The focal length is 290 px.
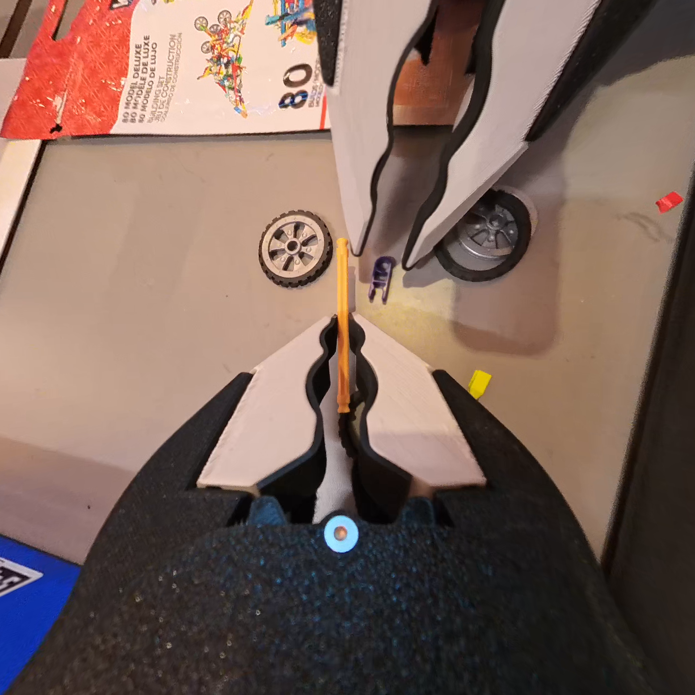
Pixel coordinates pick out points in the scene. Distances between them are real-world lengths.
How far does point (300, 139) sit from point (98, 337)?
0.617ft

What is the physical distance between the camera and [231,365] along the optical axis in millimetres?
175

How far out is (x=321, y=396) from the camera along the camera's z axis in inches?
4.33

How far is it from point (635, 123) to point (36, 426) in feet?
1.303

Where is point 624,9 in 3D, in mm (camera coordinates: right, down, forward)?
(73, -89, 77)

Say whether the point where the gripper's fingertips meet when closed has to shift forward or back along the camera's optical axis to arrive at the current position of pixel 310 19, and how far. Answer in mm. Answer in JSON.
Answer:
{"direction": "forward", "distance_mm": 41}

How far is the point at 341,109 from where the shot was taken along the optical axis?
99 millimetres

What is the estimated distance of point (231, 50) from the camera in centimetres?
20.3

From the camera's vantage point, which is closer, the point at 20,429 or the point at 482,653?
the point at 482,653

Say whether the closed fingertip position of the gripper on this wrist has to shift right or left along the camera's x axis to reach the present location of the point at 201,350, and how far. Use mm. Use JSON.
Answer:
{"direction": "left", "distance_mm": 90}

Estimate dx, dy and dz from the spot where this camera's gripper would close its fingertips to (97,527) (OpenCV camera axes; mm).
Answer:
(-153, 126, 27)

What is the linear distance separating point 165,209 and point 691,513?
312mm

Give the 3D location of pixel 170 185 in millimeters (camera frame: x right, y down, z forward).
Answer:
(-123, -113, 203)

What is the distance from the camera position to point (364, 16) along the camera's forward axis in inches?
3.28

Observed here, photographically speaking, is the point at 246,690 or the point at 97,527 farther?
the point at 97,527

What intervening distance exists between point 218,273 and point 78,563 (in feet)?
0.645

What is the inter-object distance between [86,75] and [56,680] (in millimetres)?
350

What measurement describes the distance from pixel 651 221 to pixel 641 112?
0.059 metres

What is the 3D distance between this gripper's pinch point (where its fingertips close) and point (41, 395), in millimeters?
221

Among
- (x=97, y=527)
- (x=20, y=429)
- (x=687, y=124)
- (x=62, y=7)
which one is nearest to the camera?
(x=687, y=124)

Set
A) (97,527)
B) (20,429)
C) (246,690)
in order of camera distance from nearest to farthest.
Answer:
(246,690)
(97,527)
(20,429)

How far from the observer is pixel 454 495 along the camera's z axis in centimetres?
6.1

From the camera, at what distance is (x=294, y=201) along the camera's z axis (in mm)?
182

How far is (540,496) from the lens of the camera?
61mm

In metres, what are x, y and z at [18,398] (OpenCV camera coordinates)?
(-0.230, 0.036, 0.204)

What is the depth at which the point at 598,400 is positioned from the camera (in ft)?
0.444

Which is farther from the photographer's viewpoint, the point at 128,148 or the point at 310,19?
the point at 128,148
